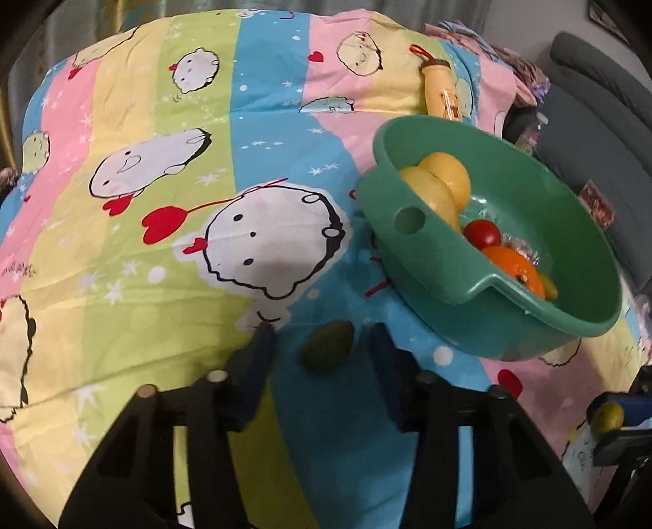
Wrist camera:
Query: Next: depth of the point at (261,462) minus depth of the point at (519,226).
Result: -0.111 m
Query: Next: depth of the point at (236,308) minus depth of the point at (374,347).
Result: 0.025 m
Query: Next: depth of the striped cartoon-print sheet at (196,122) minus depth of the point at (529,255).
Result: 0.156 m
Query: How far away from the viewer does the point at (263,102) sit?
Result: 0.331 m
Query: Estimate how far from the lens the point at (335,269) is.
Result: 0.153 m
